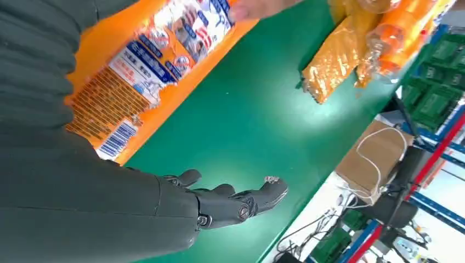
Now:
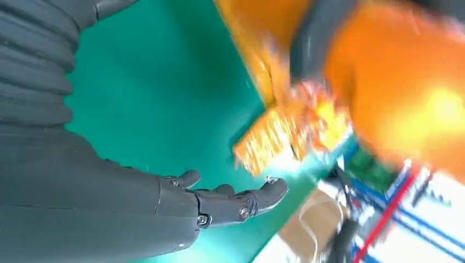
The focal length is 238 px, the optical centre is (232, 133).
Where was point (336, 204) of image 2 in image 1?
[398, 131]
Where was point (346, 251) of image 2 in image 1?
[411, 179]
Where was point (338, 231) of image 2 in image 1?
[400, 160]
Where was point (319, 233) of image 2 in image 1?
[380, 163]
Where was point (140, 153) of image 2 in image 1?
[222, 77]
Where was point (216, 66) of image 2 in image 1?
out of view
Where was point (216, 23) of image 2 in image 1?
out of view
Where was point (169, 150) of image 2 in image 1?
[246, 74]
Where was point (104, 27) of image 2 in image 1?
out of view
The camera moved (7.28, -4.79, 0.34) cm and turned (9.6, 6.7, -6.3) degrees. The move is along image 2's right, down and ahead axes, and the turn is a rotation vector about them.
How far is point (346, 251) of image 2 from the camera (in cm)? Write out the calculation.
In image 1: (411, 179)
Lens distortion: small
With the camera's turn undone = (411, 179) rotated by (-9.6, -6.7, 6.3) degrees = (371, 235)
Parallax in x = 371 - 346 = 25 px
Pixels from centre = 371 - 232 = 139 px
Depth = (focal length * move right - pixels from centre * move ahead) / parallax = (238 * 7.28 - 139 * 0.34) / 25 = (1732.64 - 47.26) / 25 = 1685.38 / 25 = 67.4 cm
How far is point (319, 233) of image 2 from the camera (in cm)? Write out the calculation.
In image 1: (380, 163)
Lens distortion: small
With the camera's turn undone = (380, 163) rotated by (-9.6, -6.7, 6.3) degrees = (343, 216)
Parallax in x = 343 - 319 = 24 px
Pixels from centre = 343 - 232 = 111 px
Depth = (focal length * move right - pixels from centre * move ahead) / parallax = (238 * 7.28 - 111 * 0.34) / 24 = (1732.64 - 37.74) / 24 = 1694.9 / 24 = 70.6 cm
